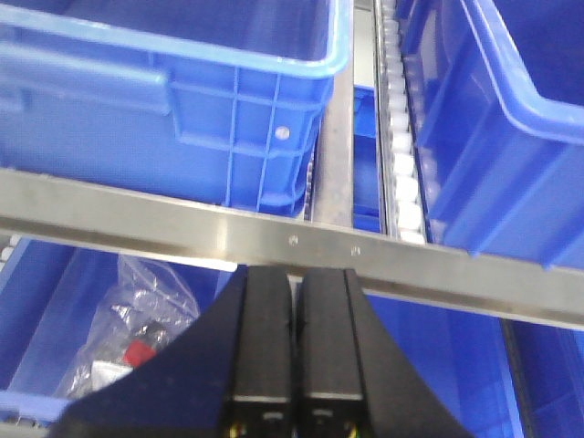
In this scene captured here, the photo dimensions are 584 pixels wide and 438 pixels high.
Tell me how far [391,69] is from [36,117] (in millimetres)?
442

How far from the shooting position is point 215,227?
1.318ft

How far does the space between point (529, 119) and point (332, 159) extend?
0.655 ft

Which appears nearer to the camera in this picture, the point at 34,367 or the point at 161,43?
the point at 161,43

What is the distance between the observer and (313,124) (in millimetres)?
327

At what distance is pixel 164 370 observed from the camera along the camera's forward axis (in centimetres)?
7.5

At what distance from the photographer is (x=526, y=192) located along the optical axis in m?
0.320

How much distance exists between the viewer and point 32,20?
269mm

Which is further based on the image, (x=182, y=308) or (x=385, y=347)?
(x=182, y=308)

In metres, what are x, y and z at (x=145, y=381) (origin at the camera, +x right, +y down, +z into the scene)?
(-0.021, 0.029, 0.071)

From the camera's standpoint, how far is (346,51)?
29.6 centimetres

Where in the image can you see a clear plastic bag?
[137, 319]

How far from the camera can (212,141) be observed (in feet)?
1.097

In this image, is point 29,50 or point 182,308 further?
point 182,308

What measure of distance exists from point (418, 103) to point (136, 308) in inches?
22.57

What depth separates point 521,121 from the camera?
27.6 centimetres

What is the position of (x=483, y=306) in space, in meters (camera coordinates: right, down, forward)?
(0.204, 0.108, 0.460)

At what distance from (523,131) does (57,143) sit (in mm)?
335
